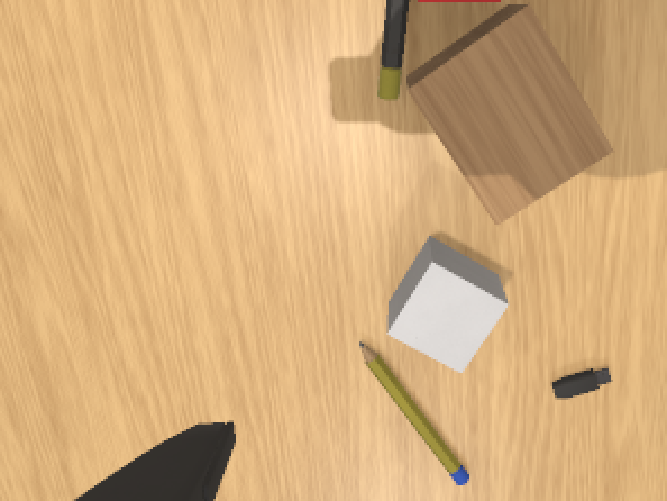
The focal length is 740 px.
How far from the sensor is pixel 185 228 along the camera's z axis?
35.8 centimetres

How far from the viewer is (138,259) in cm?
36.5

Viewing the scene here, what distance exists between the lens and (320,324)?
0.367 m

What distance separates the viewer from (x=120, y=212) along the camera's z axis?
0.359 m

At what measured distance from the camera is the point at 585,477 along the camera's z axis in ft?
1.249

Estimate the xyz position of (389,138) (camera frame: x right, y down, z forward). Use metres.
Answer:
(0.026, -0.050, 0.336)

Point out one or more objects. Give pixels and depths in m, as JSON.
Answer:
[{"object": "plug", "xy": [580, 383], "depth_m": 0.356}, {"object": "block", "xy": [508, 111], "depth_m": 0.269}]

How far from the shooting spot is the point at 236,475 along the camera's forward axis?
0.399 meters

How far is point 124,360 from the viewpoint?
1.256 ft

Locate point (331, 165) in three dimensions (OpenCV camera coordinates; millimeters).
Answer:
(0, -38, 342)

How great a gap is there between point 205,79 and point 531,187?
15.1cm

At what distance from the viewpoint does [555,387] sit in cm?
35.9
